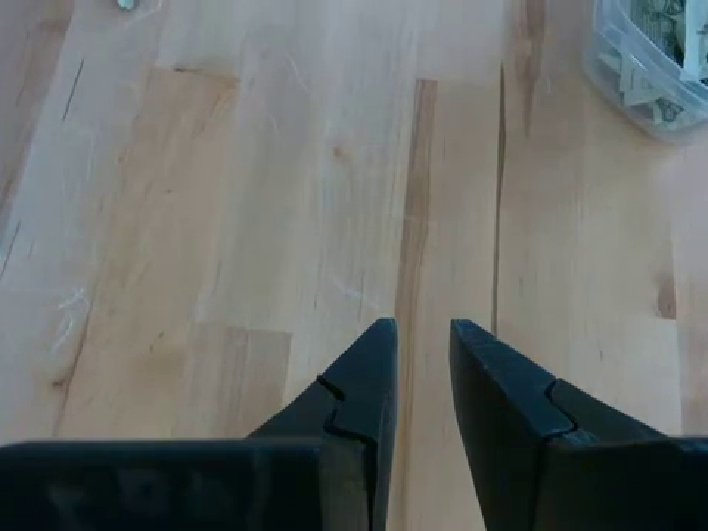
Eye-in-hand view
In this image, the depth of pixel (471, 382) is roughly 0.089 metres.
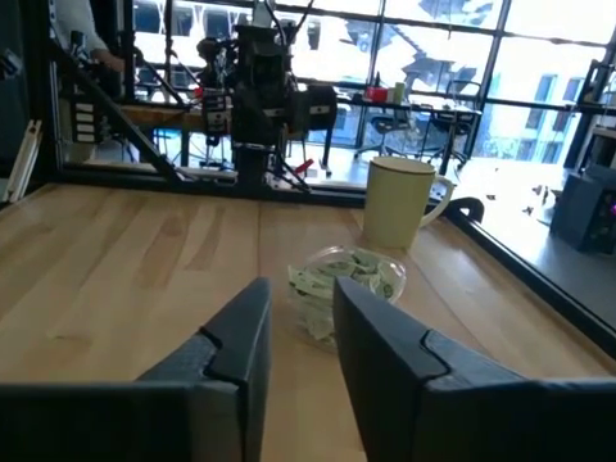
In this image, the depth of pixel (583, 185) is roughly 3.204 metres.
